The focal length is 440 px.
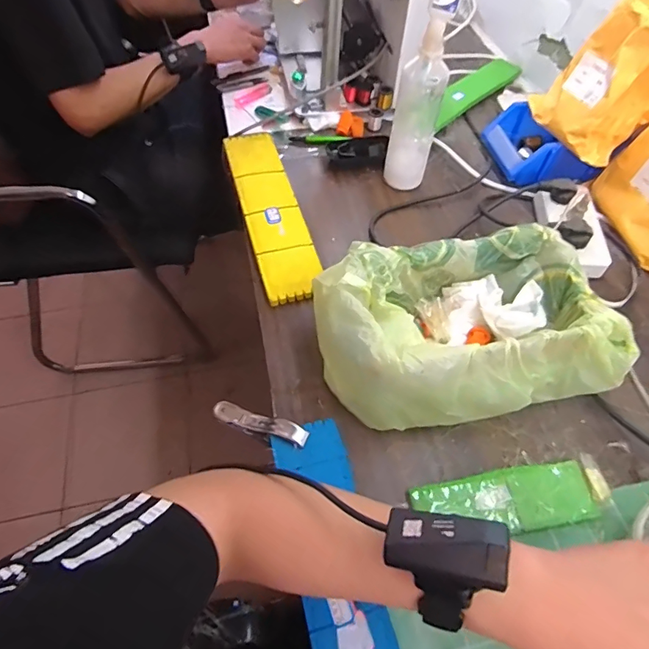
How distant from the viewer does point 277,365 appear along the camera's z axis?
1.679 ft

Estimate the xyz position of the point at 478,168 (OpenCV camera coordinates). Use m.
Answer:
(0.258, -0.261, 0.730)

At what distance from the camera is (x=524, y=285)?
485 millimetres

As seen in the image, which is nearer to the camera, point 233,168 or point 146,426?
point 233,168

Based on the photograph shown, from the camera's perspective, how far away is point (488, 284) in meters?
0.503

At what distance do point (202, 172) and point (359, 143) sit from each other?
0.384 metres

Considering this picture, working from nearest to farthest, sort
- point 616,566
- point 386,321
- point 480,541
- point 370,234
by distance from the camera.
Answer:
point 480,541, point 616,566, point 386,321, point 370,234

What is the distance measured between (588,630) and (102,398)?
1.227m

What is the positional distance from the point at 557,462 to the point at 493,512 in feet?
0.305

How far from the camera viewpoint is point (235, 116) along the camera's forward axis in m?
0.776

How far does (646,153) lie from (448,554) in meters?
0.622

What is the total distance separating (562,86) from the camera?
63.8 cm

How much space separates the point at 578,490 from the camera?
427mm

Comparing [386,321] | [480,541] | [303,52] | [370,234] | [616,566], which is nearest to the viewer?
[480,541]

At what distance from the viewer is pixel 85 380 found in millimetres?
1212

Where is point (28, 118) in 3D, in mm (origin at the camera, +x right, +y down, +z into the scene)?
(-572, -399, 843)

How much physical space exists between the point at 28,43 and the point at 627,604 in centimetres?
108.7

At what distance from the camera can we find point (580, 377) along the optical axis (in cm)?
45.9

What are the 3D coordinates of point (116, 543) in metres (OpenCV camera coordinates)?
(-0.119, 0.126, 0.250)

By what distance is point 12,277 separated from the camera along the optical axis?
0.931 meters

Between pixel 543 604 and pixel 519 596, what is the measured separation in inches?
0.53

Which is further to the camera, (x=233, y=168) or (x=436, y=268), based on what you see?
(x=233, y=168)

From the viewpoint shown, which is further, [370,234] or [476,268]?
[370,234]
